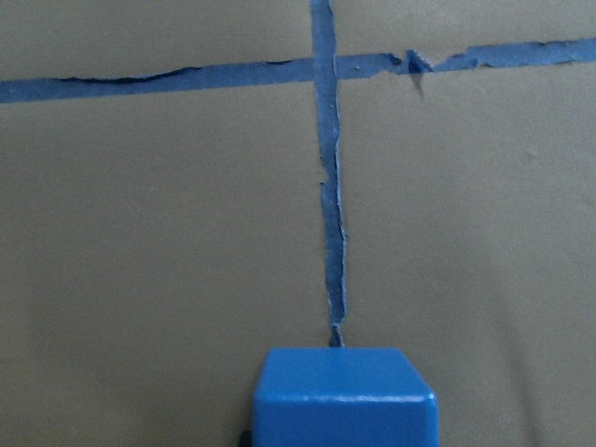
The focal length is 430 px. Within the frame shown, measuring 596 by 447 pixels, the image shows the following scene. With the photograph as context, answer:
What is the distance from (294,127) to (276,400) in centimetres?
10.8

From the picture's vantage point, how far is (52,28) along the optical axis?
189 millimetres

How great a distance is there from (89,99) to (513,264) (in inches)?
7.50

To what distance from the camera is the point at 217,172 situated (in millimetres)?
181

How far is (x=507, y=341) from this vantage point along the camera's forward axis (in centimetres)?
17.1

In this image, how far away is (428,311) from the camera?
0.17 metres

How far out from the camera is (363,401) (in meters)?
0.12

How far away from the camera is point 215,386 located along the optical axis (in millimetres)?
176

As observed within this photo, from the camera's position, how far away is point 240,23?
185 mm

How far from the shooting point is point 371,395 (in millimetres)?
121

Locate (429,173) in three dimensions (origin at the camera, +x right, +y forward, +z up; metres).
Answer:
(0.054, 0.177, 0.020)

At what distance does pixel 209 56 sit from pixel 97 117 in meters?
0.06

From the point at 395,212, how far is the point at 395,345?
0.05 meters

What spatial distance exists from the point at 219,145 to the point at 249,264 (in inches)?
2.04

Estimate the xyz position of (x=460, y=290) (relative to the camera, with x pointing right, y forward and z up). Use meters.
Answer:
(0.065, 0.173, -0.027)

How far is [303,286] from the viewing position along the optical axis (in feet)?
0.58

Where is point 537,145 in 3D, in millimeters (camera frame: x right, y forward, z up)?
(97, 176, 31)

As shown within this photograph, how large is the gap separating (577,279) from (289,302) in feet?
0.38
